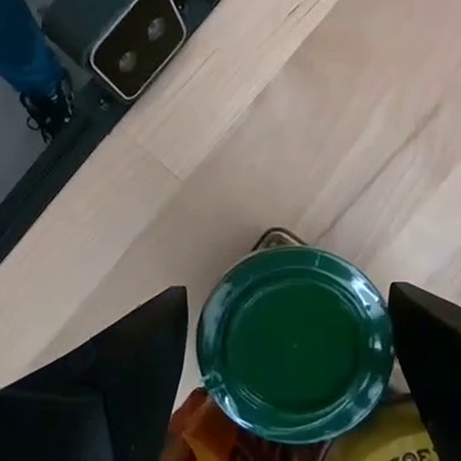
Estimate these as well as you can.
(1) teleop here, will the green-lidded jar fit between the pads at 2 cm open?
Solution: No
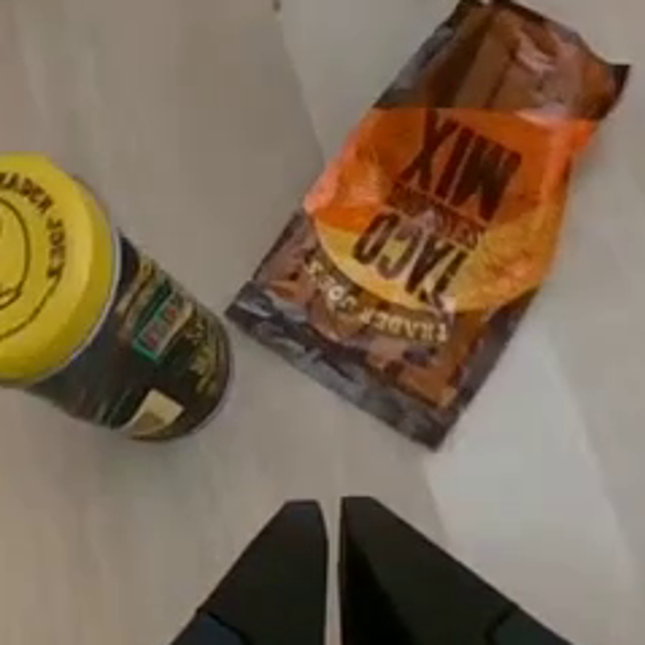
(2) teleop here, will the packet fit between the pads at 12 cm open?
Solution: Yes
